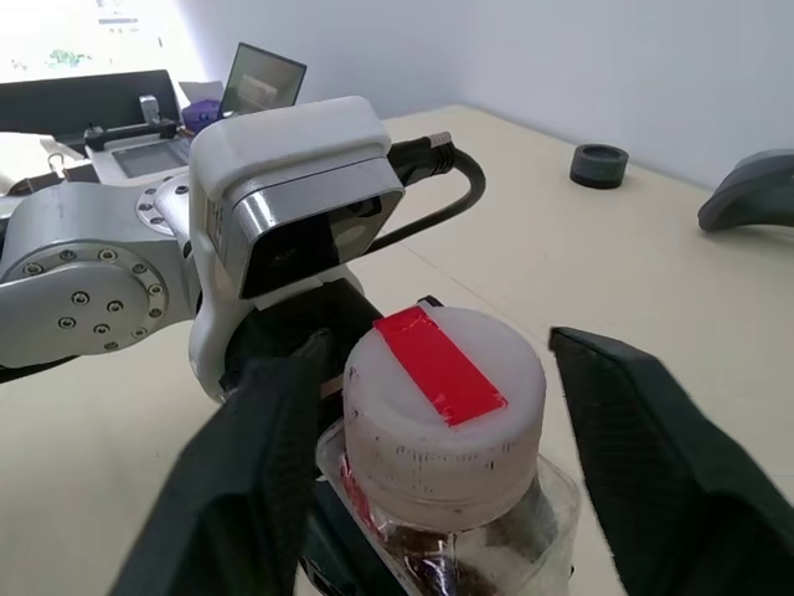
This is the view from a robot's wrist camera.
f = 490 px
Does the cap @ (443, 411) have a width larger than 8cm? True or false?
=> False.
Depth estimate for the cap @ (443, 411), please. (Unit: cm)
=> Around 8.5cm.
